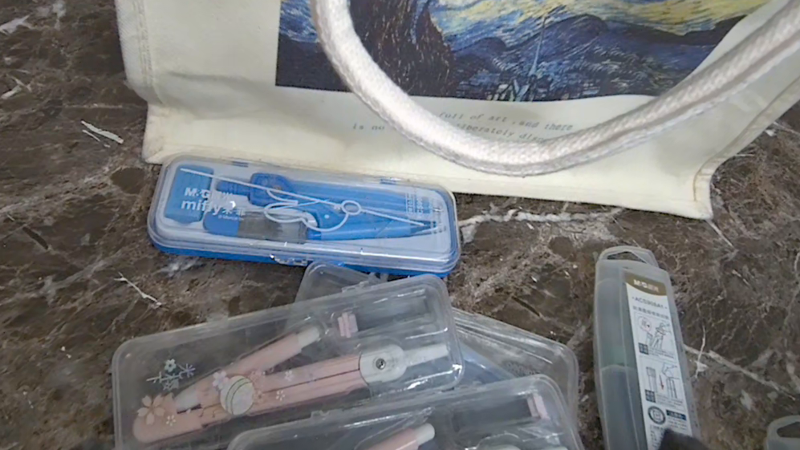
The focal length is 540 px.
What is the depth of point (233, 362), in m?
0.216
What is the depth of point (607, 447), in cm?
24.8
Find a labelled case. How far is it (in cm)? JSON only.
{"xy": [212, 379], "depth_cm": 21.2}
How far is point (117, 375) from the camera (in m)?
0.209
